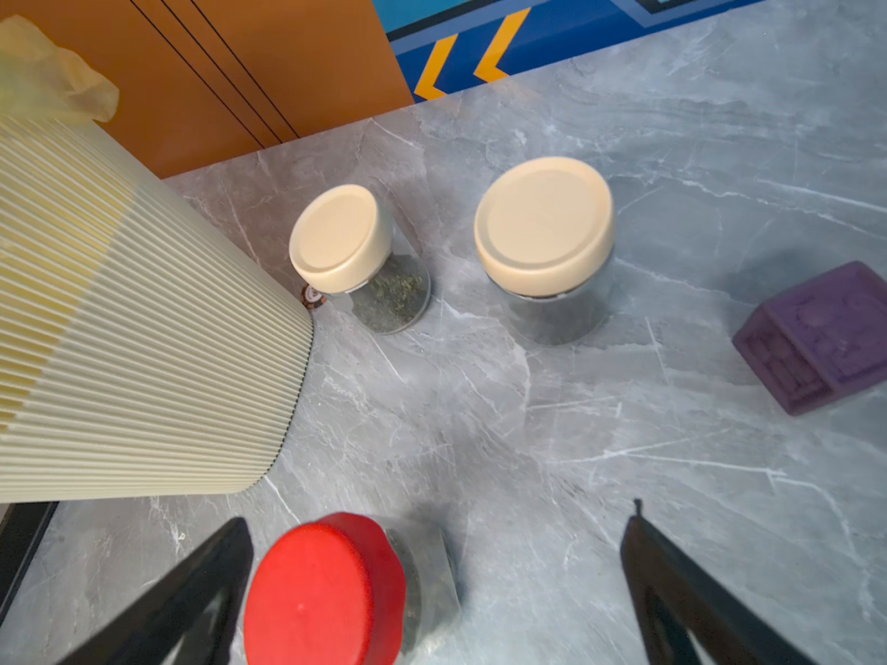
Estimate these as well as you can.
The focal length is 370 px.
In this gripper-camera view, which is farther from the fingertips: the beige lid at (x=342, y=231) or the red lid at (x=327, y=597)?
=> the beige lid
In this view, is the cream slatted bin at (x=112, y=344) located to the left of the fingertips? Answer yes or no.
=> yes
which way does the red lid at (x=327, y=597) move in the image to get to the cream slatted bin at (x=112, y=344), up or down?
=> up
